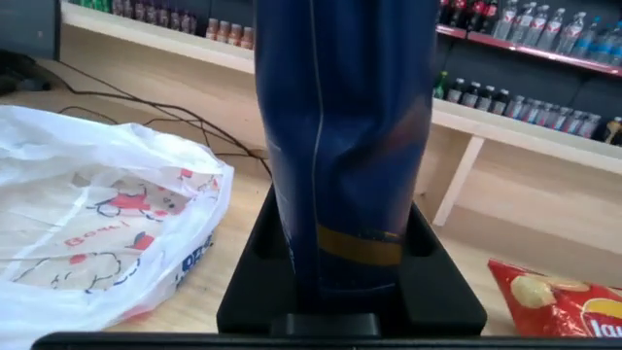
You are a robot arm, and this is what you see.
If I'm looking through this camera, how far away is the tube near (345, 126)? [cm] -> It's about 5.3 cm away.
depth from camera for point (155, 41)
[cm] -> 51.9 cm from the camera.
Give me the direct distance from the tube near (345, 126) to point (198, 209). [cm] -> Estimated: 32.1 cm.
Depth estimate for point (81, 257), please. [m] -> About 0.312 m from the camera.
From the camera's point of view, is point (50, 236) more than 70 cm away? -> no
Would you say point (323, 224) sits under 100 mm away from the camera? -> yes
